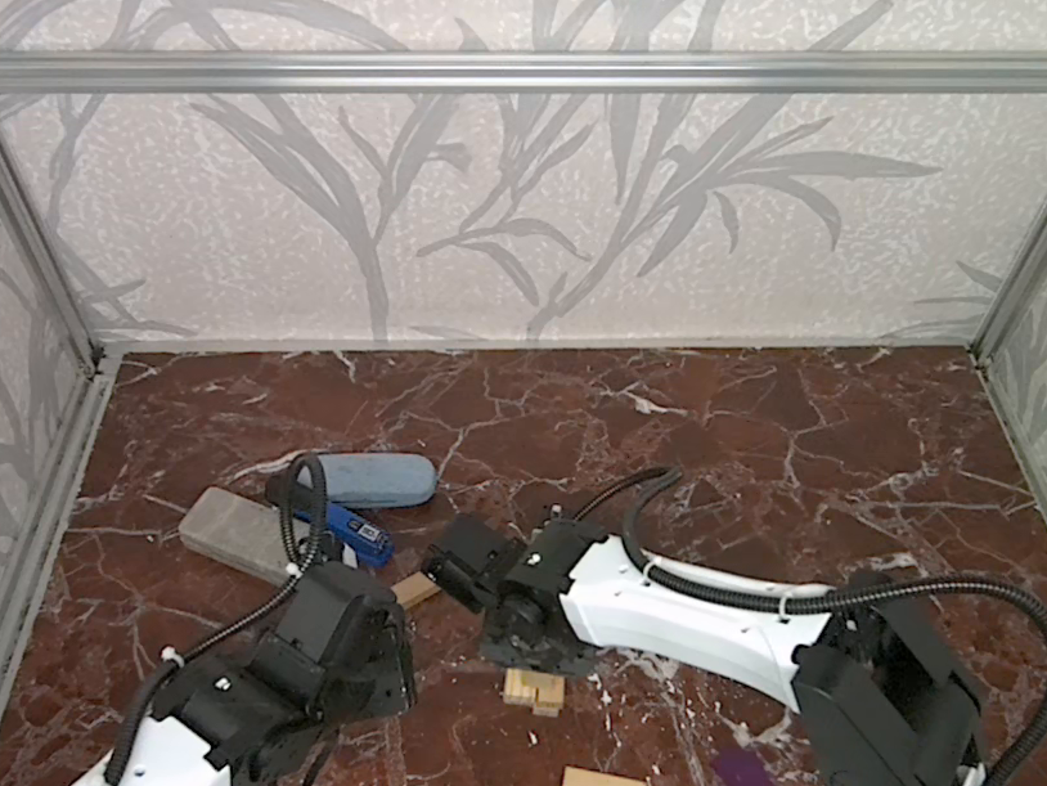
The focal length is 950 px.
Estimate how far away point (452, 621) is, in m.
0.988
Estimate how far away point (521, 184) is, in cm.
110.8
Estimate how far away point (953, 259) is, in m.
1.191
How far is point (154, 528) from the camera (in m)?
1.065
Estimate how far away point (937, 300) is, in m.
1.241
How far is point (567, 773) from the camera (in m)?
0.875
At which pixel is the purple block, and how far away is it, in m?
(755, 784), 0.879 m
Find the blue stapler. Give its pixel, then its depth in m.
(296, 498), 1.039 m
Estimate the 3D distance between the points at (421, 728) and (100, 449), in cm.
53.2
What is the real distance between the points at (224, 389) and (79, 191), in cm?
28.4
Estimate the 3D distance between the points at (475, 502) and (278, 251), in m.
0.399
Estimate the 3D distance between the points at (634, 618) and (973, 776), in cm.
21.9
